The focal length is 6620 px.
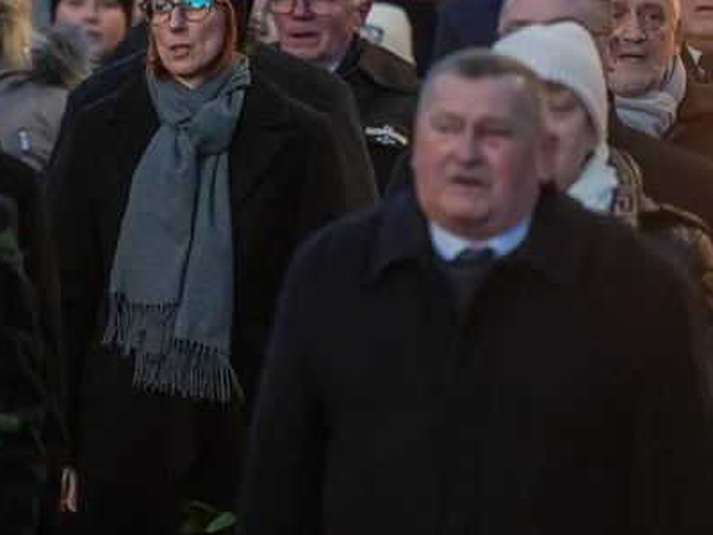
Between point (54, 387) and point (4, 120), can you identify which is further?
point (4, 120)

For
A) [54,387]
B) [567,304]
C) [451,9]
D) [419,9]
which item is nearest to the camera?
[567,304]

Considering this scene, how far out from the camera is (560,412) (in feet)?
33.7

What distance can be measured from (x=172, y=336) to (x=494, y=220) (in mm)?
3828

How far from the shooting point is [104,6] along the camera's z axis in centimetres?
2003

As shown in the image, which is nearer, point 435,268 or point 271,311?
point 435,268

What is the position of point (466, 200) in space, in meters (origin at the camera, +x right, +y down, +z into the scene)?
(0.17, -0.10, 10.22)

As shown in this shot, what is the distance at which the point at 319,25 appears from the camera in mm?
16430

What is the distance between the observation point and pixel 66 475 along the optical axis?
14333 mm

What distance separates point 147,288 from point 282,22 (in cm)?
248

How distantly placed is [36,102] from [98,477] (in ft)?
11.5

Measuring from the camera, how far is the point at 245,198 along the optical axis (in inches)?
557

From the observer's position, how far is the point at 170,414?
14107 millimetres

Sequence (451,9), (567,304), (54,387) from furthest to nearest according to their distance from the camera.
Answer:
1. (451,9)
2. (54,387)
3. (567,304)

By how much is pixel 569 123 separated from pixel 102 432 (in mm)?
3260

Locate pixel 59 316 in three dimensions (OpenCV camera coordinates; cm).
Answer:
(-55, 9, 1228)

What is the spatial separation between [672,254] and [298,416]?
82cm

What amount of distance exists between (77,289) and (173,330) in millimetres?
701

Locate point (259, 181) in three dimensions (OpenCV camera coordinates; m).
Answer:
(-0.21, -0.19, 14.17)

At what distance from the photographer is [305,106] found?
47.4 feet

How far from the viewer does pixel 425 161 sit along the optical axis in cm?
1029

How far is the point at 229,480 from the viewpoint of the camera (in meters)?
14.2

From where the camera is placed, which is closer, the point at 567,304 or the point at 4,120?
the point at 567,304
